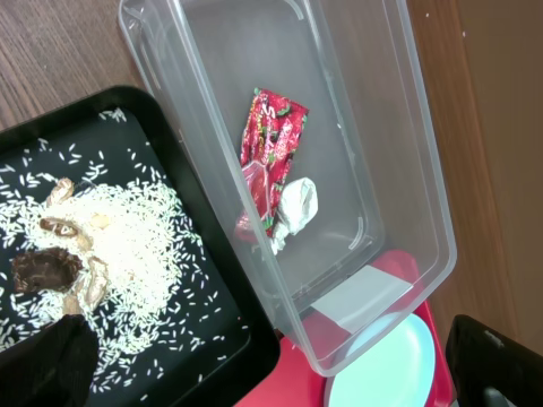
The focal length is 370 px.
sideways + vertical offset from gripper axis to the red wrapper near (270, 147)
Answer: 0.1 centimetres to the left; 2.7 centimetres down
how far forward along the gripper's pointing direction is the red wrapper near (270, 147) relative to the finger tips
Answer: 24.8 centimetres
